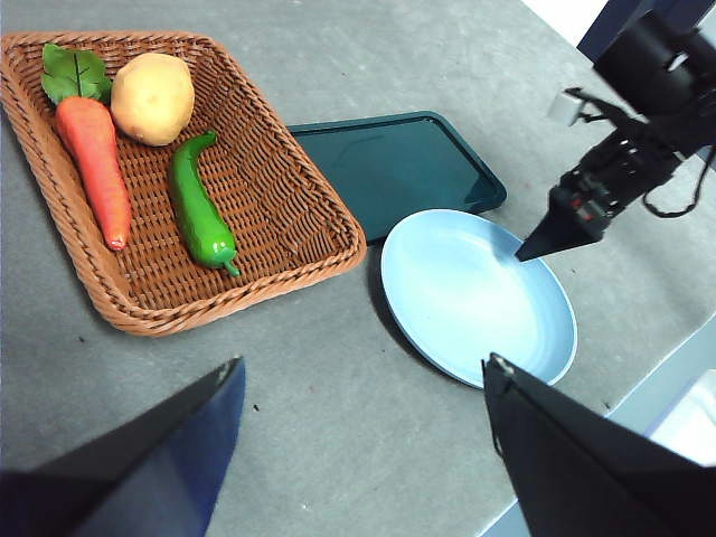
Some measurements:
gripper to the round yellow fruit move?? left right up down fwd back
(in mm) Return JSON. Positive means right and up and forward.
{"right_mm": -171, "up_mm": 57, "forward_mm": 317}

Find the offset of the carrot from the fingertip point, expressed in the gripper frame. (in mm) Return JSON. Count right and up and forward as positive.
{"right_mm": -200, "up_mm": 13, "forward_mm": 266}

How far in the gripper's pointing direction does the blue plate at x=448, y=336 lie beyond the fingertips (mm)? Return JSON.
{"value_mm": 284}

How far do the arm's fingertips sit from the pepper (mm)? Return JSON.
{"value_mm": 295}

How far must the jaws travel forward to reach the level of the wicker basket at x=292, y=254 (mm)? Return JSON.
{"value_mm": 293}

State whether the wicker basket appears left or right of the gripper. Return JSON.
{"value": "left"}

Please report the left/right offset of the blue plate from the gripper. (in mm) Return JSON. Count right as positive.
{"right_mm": 72}

